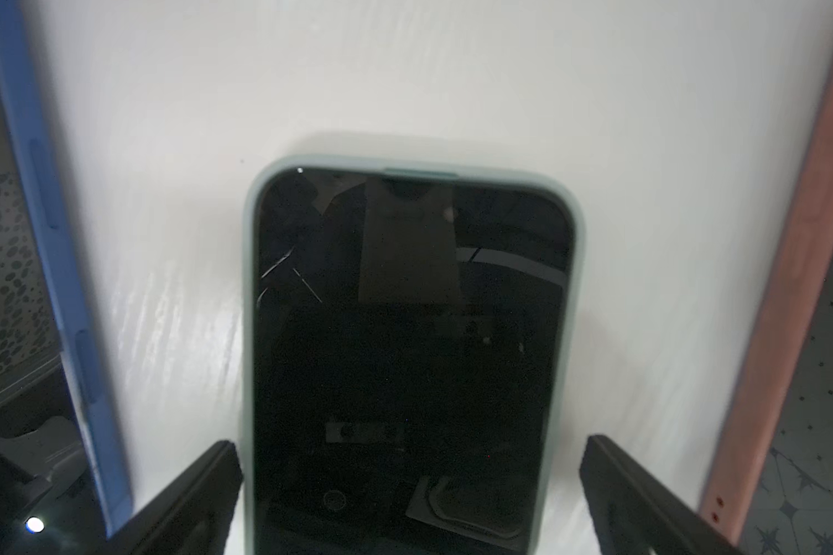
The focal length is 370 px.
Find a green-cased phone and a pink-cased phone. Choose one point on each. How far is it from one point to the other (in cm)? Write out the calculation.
Green-cased phone: at (411, 325), depth ≈ 8.6 cm
Pink-cased phone: at (812, 298), depth ≈ 8.5 cm
Gap across the image ≈ 9.3 cm
Depth gap = 8.6 − 8.5 = 0.1 cm
Distance = √(gap across the image² + depth gap²) = √(9.3² + 0.1²) = 9.3 cm
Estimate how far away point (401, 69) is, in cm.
8.5
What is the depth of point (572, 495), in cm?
10.3
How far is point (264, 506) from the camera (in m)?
0.093
